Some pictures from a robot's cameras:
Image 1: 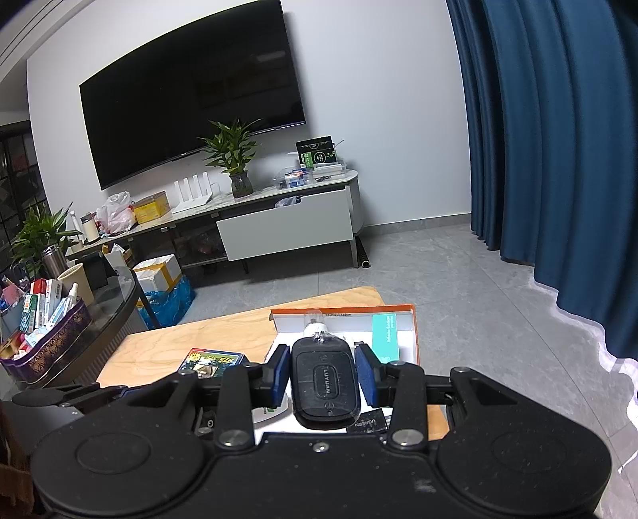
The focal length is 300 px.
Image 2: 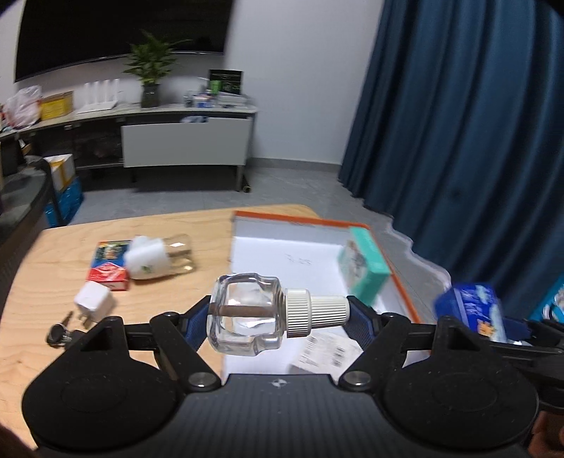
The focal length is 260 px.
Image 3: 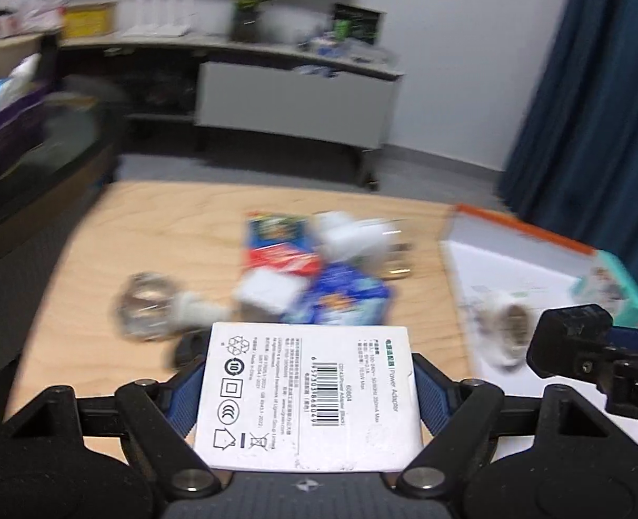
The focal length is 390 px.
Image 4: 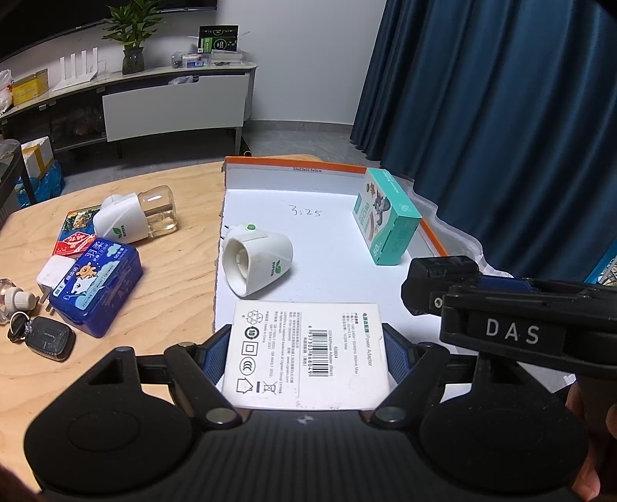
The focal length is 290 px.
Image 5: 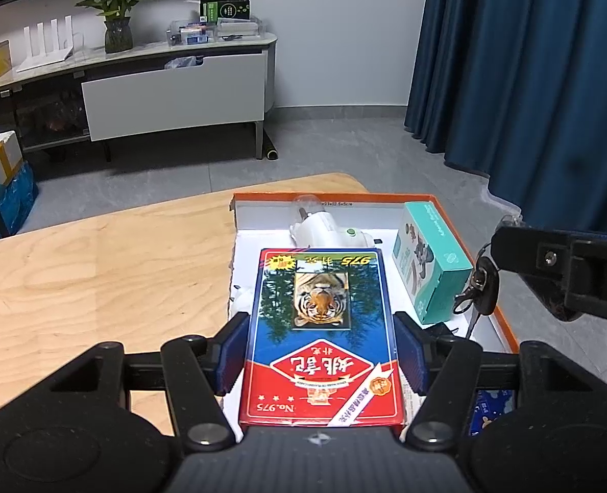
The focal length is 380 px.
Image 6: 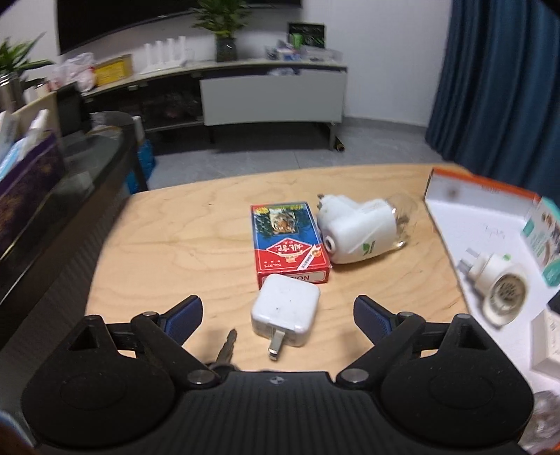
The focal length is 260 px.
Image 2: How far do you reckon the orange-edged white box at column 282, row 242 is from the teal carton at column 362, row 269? 0.149m.
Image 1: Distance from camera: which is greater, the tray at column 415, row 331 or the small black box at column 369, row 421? The tray.
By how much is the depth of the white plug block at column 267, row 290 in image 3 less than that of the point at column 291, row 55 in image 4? 0.961m.
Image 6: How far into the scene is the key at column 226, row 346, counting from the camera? 0.165m.
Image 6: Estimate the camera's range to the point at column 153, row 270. 0.213m.
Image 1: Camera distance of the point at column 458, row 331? 0.916m.
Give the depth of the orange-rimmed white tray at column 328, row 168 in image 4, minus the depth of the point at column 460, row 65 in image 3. -1.065m.
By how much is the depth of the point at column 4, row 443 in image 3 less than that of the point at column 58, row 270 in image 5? 0.297m.
